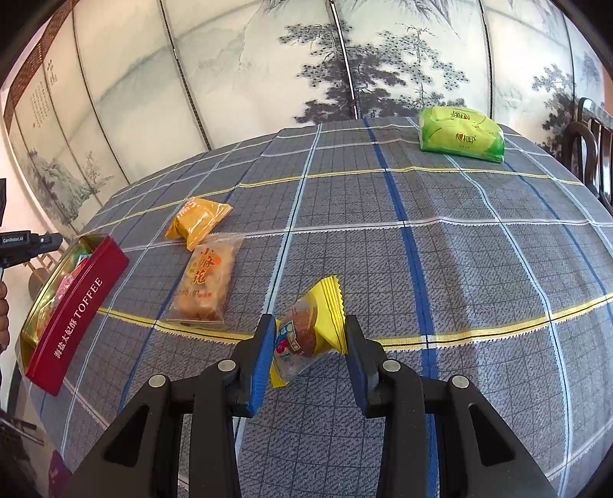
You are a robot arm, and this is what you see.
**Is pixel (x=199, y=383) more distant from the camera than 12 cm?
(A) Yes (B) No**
B

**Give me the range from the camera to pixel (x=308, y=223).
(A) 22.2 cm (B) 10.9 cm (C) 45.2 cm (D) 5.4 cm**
A

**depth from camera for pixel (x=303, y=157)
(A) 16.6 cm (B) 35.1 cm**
B

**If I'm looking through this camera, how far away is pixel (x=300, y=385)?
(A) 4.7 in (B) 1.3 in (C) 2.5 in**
A

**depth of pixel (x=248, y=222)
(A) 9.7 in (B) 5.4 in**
A

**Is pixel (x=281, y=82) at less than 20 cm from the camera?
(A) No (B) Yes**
A

